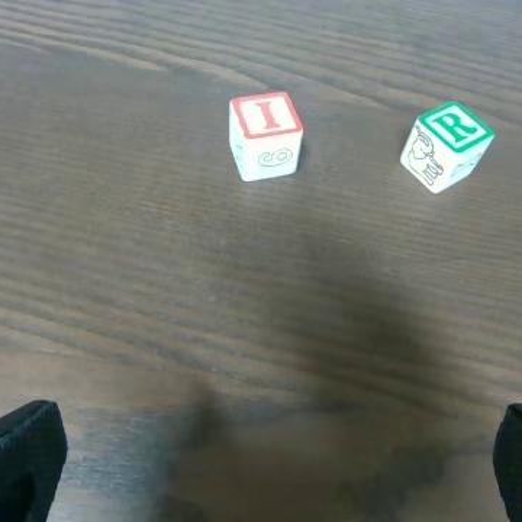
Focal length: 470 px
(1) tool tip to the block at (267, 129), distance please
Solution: Estimated at 16 centimetres.
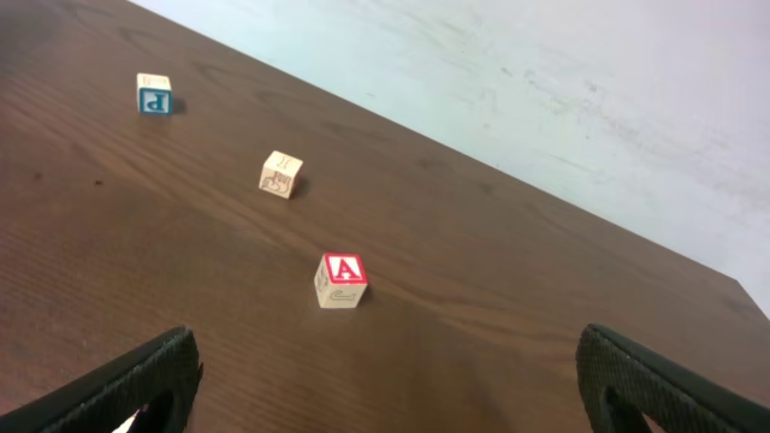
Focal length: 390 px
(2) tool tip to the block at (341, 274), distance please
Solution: Estimated at 20 centimetres.
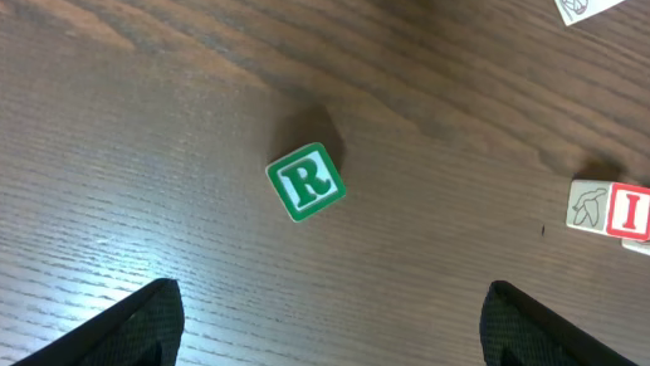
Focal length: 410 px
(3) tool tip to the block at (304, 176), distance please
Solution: Estimated at 10 centimetres.
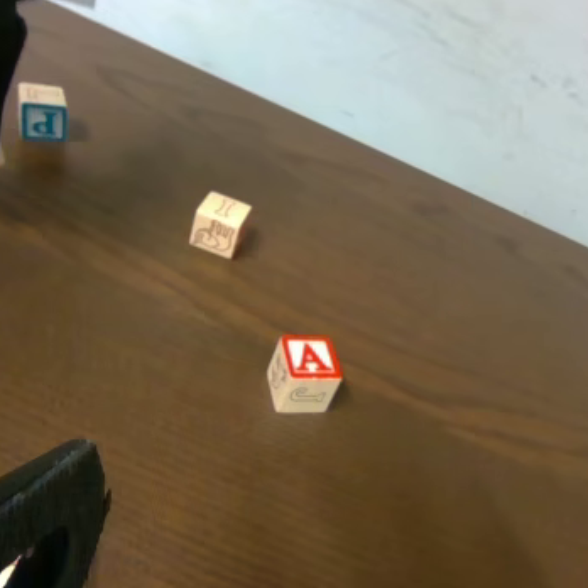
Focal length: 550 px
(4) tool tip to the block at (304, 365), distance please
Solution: Estimated at 20 centimetres.
